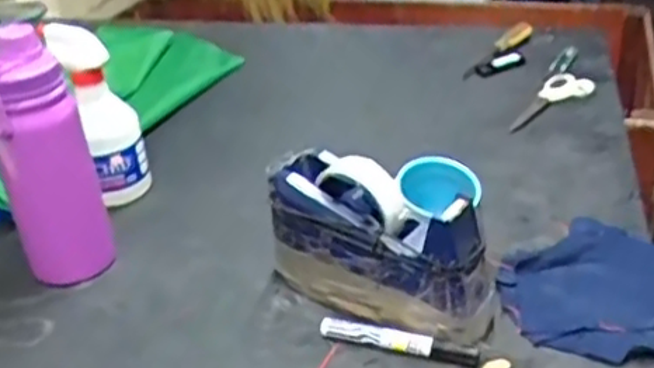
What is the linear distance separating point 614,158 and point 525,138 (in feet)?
0.341

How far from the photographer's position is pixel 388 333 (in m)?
0.646

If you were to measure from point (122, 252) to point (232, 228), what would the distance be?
0.355 ft

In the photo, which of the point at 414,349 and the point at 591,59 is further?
the point at 591,59

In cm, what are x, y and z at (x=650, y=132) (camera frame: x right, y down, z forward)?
(54.6, -8.6, 130.0)

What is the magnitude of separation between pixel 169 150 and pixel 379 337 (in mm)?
389

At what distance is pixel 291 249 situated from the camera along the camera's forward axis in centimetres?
70.5

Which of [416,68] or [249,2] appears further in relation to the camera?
[249,2]

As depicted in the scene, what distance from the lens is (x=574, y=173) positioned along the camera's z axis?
2.818 ft

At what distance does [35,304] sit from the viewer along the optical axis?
74.5 cm

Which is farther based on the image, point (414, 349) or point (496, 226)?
point (496, 226)

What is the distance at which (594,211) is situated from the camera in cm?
82.8

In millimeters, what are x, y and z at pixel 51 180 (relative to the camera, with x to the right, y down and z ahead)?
(-243, -3, 721)

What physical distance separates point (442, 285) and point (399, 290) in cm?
4.2

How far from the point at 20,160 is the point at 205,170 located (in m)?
0.221

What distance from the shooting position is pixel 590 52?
1128 mm

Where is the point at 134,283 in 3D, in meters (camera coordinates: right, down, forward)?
(-0.177, 0.091, 0.745)

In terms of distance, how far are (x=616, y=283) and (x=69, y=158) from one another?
1.622ft

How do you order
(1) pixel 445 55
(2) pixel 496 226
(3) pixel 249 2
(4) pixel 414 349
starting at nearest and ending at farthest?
(4) pixel 414 349 < (2) pixel 496 226 < (1) pixel 445 55 < (3) pixel 249 2

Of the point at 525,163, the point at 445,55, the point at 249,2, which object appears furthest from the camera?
the point at 249,2

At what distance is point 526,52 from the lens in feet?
3.662

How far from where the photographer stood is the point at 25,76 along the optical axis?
2.165 feet

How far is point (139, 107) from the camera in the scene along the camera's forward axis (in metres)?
1.076
